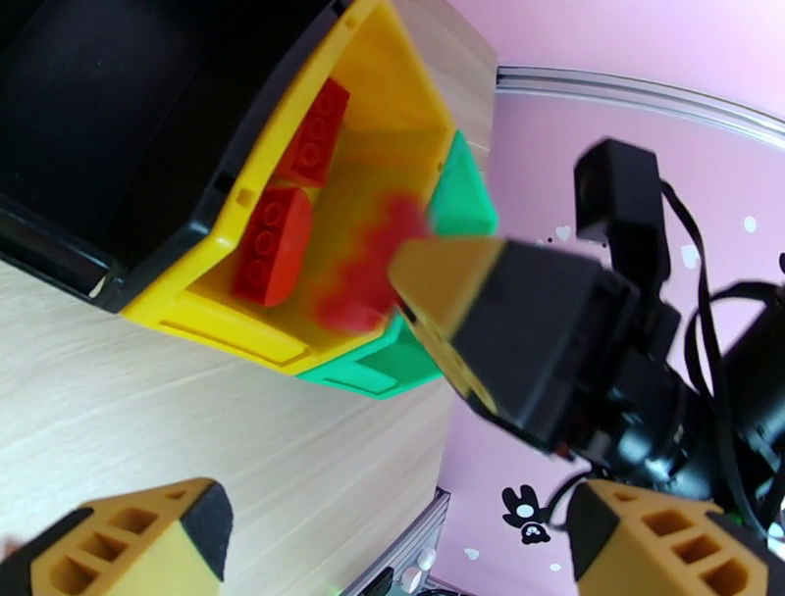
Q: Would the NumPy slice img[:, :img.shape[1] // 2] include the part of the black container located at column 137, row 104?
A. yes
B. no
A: A. yes
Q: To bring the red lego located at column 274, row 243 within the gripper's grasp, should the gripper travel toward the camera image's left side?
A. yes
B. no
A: A. yes
